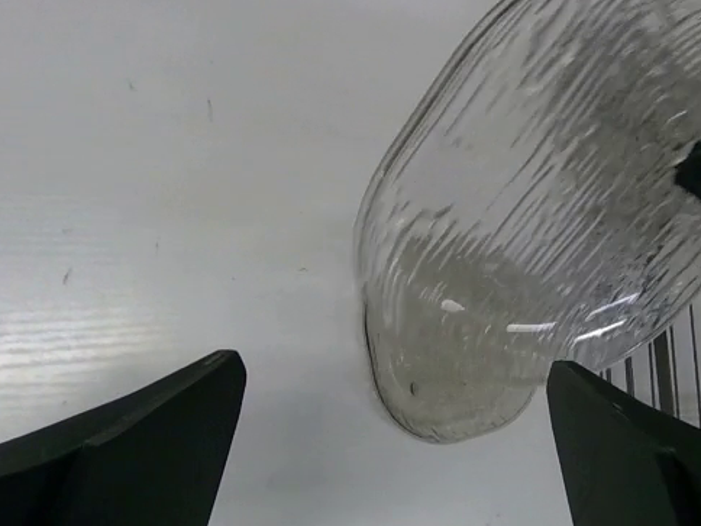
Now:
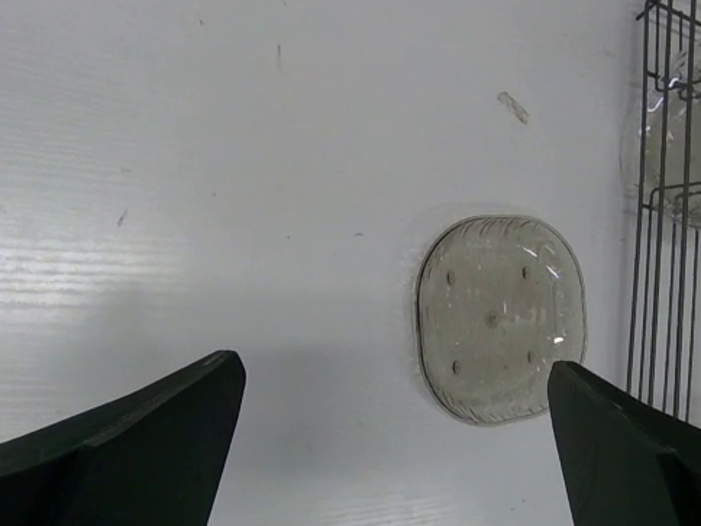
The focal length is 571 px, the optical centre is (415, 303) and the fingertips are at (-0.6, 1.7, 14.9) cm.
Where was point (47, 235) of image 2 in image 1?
out of view
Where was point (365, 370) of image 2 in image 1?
[322, 401]
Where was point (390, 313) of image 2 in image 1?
[342, 344]
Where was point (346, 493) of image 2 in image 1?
[315, 524]
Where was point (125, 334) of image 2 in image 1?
[77, 386]
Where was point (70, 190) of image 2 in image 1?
[13, 254]
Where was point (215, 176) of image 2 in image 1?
[155, 227]
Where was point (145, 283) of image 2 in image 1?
[94, 335]
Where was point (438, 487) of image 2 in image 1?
[407, 510]
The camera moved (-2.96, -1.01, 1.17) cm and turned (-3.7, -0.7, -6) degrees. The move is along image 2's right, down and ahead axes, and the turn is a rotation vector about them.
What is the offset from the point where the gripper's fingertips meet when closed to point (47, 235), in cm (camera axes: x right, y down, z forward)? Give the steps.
In image 1: out of view, so can't triangulate
Estimated depth ≈ 28.5 cm
Right of the camera ≈ -18.6 cm
Down from the camera ≈ -3.4 cm
Offset = (right, down, depth) − fingertips = (-18.6, -3.4, 28.5) − (-0.6, 1.7, 14.9) = (-18.0, -5.1, 13.6) cm
Between the fingers? no
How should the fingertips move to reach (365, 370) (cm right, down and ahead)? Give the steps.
In image 1: (322, 401)
Lens distortion: small
Corrected for the turn = (322, 401) rotated by (3.7, 0.7, 6) degrees = (322, 354)
Disparity in x = 322 − 365 = -43 px
Pixels from centre = 322 − 415 = -93 px
Depth = (focal length × move right − pixels from centre × move ahead) ÷ disparity = (571 × (-2.96) − (-93) × 1.17) ÷ (-43) = (-1690.16 − (-108.81)) ÷ (-43) = -1581.35 ÷ (-43) = 36.8 cm
Right of the camera = (x − centre x) × depth ÷ focal length = (365 − 415) × 36.8 ÷ 571 = -3.2 cm
Down from the camera = (y − centre y) × depth ÷ focal length = (370 − 303) × 36.8 ÷ 571 = 4.3 cm
Offset = (right, down, depth) − fingertips = (-3.2, 4.3, 36.8) − (-0.6, 1.7, 14.9) = (-2.6, 2.6, 21.9) cm
Between the fingers? no
